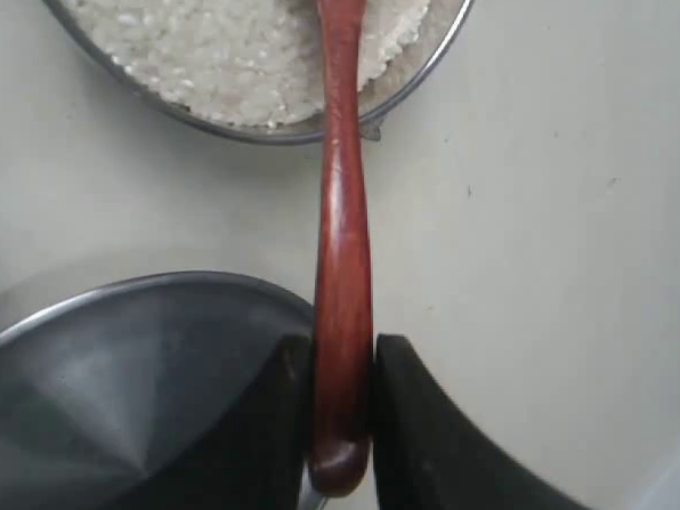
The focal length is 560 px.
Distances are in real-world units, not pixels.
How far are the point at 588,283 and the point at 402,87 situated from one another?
30.1cm

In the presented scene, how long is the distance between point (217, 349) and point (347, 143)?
153 mm

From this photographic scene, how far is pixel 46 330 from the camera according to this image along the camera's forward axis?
0.192 metres

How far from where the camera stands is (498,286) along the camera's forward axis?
1.155ft

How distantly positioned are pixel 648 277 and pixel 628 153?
0.138 meters

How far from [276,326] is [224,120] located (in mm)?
121

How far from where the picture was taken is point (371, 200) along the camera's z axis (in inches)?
10.53

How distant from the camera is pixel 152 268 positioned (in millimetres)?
219

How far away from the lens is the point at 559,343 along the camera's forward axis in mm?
423

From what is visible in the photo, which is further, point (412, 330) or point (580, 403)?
point (580, 403)

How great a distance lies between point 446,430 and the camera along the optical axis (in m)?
0.081

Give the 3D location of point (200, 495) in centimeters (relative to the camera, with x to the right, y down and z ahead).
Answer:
(-1.6, 2.7, 6.5)

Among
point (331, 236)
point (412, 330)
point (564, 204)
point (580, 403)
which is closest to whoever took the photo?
point (331, 236)

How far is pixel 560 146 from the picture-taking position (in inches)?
13.20

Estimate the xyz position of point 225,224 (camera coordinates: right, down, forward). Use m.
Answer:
(-0.047, -0.013, 0.229)

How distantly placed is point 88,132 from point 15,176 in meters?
0.026

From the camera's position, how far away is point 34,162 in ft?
0.598

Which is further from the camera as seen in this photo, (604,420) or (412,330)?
(604,420)

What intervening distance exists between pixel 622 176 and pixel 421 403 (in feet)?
1.173

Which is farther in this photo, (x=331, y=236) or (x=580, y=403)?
(x=580, y=403)

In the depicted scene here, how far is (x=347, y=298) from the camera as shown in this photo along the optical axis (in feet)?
0.355

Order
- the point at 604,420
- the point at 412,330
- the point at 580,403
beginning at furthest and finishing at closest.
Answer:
1. the point at 604,420
2. the point at 580,403
3. the point at 412,330

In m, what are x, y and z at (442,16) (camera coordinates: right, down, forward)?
(0.032, -0.075, 0.174)
